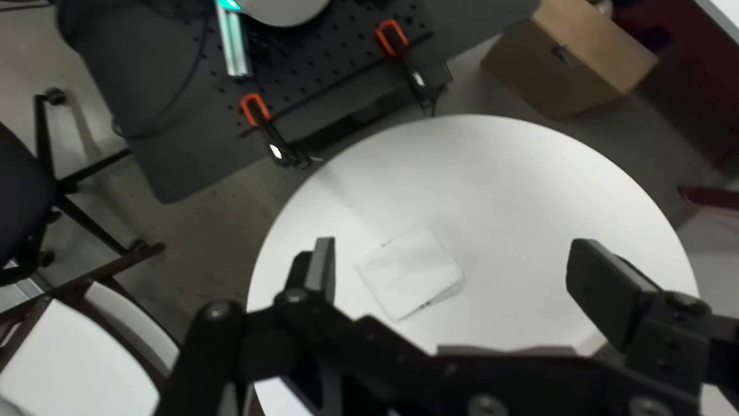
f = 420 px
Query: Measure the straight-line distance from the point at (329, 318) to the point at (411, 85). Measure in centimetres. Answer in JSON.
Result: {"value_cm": 50.7}
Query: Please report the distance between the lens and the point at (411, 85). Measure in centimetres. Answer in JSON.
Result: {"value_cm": 57.1}
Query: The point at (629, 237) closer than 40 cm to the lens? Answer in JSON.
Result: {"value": false}
